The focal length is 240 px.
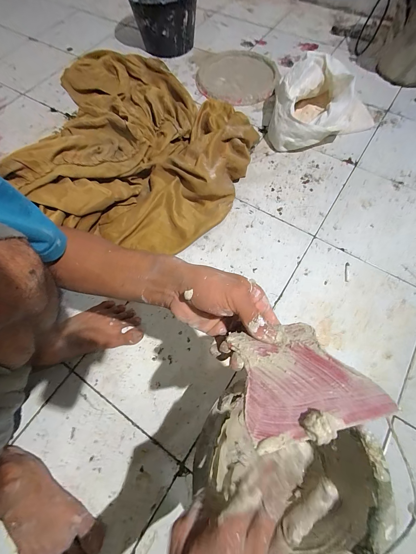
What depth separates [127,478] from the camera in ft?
1.476

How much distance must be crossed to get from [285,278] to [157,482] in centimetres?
49.8

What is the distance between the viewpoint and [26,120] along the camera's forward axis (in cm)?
88.8

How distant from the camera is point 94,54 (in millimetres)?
1073

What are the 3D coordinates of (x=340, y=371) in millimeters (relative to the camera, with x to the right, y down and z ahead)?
(120, 86, 218)

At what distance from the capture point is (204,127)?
750 mm

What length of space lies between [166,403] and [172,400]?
1.3 cm

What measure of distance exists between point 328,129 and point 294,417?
0.777 m

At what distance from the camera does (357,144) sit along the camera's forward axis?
2.478 feet

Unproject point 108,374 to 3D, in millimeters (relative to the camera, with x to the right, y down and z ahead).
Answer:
(-215, 211, 522)

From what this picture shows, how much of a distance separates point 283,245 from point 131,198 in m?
0.433

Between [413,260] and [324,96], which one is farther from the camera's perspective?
[324,96]

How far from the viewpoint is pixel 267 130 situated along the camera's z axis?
790mm

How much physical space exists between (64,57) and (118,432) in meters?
1.560

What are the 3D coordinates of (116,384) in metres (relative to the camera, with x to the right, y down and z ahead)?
(-0.196, 0.229, 0.515)

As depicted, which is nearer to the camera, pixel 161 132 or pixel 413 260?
pixel 413 260

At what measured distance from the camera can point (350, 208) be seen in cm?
67.7

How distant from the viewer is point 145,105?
844 millimetres

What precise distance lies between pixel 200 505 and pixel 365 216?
728mm

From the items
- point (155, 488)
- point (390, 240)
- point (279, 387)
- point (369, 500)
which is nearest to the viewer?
point (279, 387)

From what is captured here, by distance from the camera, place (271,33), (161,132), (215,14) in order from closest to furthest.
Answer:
(161,132)
(271,33)
(215,14)

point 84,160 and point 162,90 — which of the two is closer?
point 84,160

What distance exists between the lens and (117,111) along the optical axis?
80.0 cm
